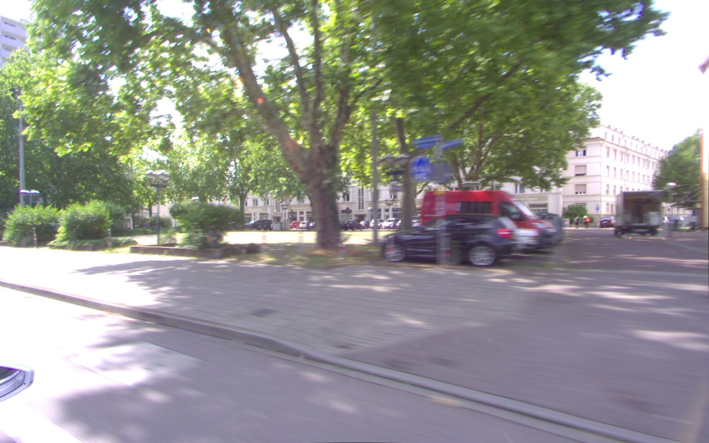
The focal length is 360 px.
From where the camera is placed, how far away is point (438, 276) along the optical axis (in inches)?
339

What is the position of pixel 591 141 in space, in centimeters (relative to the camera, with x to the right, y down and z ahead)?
(3805, -1340, 5824)

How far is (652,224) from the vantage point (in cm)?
2452

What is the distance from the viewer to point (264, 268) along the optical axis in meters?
10.4

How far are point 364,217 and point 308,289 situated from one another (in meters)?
63.2

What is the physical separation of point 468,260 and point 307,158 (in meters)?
7.39

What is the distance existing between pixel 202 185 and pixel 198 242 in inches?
1787

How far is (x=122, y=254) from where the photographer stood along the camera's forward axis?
15.1 meters

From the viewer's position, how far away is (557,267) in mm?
10315

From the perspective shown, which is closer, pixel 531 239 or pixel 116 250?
pixel 531 239

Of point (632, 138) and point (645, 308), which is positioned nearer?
point (645, 308)

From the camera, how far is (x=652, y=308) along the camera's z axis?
558cm

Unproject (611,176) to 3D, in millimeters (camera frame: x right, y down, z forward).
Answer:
(43487, -8505, 61450)

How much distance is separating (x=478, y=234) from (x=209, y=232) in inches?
368

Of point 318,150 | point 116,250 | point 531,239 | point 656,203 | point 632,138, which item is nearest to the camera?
point 531,239

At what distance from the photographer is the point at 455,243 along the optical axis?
9.25 metres

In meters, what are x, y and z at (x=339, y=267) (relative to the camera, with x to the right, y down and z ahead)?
(-0.43, 1.07, 10.44)

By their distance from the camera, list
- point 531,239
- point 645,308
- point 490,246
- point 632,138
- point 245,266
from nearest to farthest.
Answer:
point 645,308
point 490,246
point 245,266
point 531,239
point 632,138

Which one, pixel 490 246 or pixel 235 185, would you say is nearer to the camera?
pixel 490 246

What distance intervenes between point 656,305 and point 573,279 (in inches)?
96.6

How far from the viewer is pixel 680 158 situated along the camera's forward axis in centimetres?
3341

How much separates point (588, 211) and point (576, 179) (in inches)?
213

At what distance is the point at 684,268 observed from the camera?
384 inches
